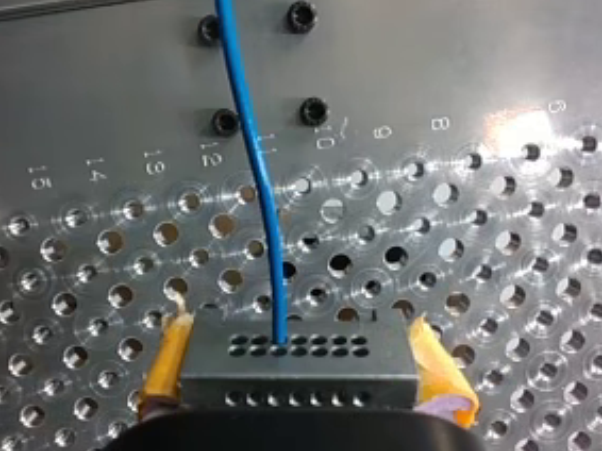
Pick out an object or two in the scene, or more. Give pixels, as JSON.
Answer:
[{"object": "connector", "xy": [298, 377]}, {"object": "cable", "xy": [252, 145]}]

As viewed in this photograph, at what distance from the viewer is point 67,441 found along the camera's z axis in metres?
0.236

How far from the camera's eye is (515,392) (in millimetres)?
240

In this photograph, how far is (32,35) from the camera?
21.6 cm

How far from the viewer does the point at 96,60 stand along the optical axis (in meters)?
0.218

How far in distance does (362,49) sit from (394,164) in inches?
1.59

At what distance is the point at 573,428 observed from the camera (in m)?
0.240

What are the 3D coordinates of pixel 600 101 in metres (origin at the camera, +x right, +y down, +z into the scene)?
(0.103, -0.043, 0.224)

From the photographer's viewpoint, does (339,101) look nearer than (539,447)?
Yes

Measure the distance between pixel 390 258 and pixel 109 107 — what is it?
0.369ft

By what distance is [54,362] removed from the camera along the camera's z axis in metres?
0.231

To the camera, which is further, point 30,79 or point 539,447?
point 539,447

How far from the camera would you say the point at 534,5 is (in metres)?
0.220

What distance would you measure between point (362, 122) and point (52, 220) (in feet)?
0.373

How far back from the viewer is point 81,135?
22.1cm

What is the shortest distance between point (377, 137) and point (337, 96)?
0.065ft

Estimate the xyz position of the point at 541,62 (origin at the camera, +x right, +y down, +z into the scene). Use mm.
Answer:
(82, -55, 222)
